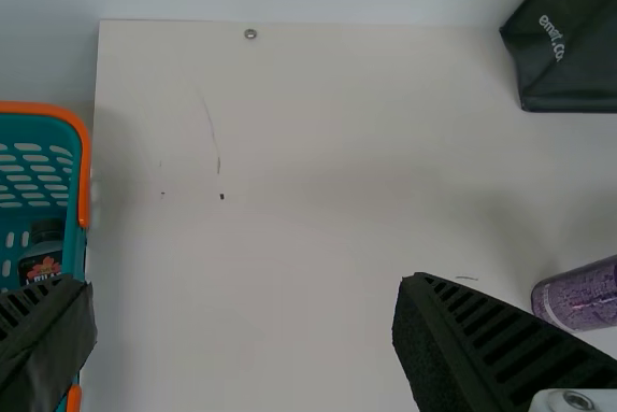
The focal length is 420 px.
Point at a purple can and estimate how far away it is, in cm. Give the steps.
Location: (575, 300)
Edges: (572, 270), (582, 330)
Span in the image = √((582 - 572)² + (330 - 270)²) = 61 px
True span ≈ 5.6 cm
Distance from the camera = focal length × true span / span in the image = 420 × 5.6 / 61 = 38.6 cm
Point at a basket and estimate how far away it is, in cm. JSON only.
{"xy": [9, 162], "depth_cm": 43.8}
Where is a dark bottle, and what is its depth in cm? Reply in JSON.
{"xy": [40, 263], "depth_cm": 45.0}
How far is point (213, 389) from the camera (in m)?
0.361
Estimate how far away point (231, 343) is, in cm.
37.5
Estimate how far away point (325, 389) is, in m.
0.371
